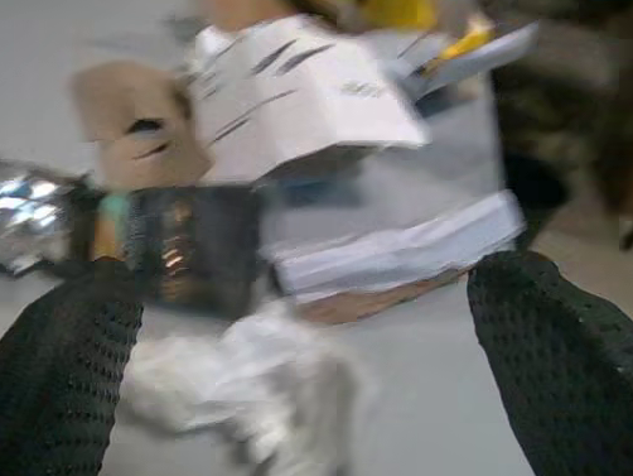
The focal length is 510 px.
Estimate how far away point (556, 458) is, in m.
0.072
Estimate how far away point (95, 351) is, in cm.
7.6
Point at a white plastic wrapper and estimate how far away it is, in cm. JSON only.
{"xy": [271, 383], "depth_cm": 17.1}
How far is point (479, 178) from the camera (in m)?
0.278
